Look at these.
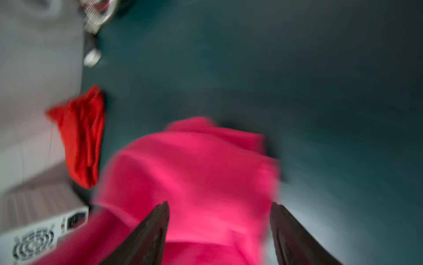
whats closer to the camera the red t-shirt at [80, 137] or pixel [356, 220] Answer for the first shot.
Pixel [356, 220]
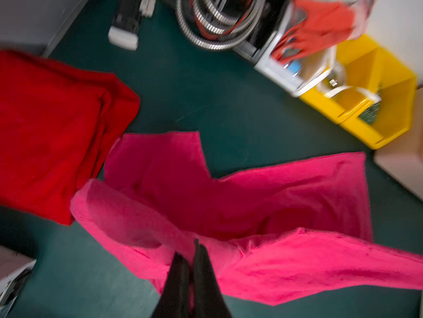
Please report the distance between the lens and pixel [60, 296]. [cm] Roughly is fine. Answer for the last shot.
25 centimeters
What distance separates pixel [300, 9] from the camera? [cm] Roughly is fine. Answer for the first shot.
17 centimeters
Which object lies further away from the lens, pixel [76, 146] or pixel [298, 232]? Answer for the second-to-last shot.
Pixel [76, 146]
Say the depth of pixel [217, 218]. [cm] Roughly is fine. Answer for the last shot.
34 centimeters
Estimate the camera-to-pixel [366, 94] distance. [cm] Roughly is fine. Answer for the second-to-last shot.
14 centimeters
